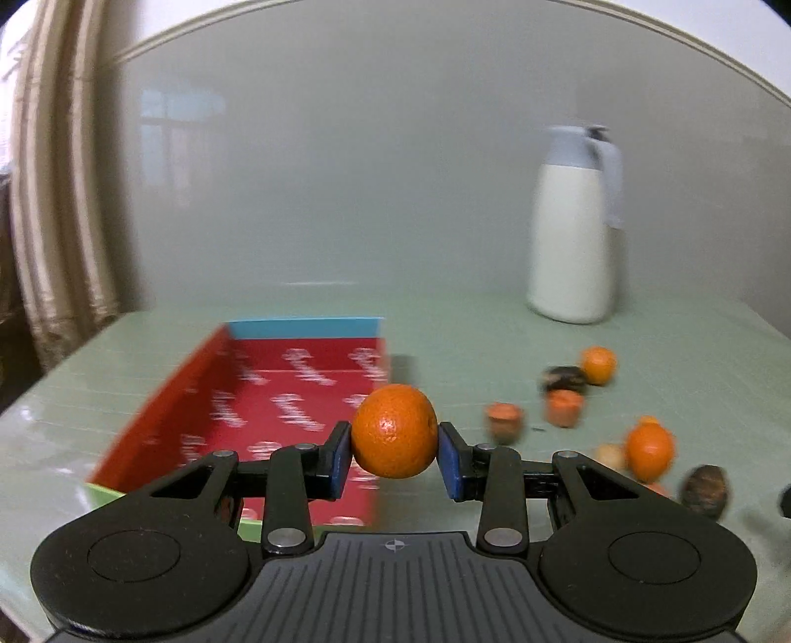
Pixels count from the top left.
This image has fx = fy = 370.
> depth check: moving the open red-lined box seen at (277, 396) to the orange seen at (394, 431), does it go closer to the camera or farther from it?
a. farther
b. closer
b
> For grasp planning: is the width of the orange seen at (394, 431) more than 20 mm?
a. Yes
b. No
a
